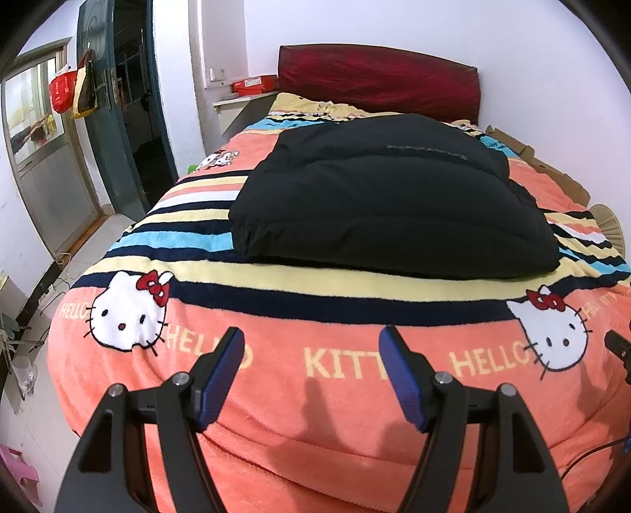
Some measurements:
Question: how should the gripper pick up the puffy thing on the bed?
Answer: pinch a good fold of the fabric gently and lift slowly so it doesn't snag or slip.

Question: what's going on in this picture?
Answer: a two-fingered gripper is facing a bed in a white-walled room, with a striped cartoon cat blanket and a dark padded garment laid on top.

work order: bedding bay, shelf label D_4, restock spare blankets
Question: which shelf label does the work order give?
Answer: the work order gives shelf label D_4.

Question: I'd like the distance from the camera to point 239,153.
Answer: 28.7 inches.

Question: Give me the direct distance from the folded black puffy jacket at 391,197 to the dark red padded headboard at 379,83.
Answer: 60.3 inches.

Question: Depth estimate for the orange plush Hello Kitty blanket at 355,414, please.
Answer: 6.3 inches.

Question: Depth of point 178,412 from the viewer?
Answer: 2.2 inches.

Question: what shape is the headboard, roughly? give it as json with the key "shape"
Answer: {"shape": "rectangle"}

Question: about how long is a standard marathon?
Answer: about 42 kilometres

